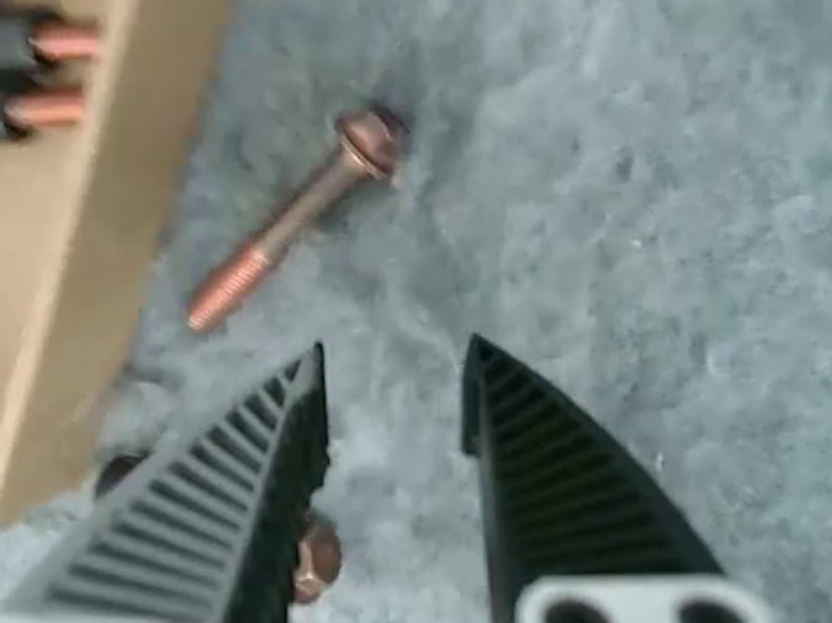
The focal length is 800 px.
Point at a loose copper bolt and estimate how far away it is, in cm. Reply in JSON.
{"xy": [298, 221], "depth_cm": 19.0}
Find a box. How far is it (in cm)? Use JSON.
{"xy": [24, 271], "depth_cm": 22.0}
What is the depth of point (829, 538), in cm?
17.3
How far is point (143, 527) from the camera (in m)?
0.087
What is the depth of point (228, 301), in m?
0.198
